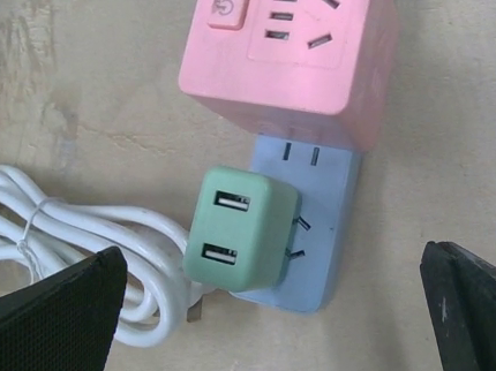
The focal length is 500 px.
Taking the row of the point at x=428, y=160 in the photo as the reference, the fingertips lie below it.
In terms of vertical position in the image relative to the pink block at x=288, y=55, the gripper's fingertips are further down.
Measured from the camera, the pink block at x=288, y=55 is 15.4 cm away.
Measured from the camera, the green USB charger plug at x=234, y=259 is 16.4 cm away.
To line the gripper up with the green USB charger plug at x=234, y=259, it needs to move 1.7 cm left.
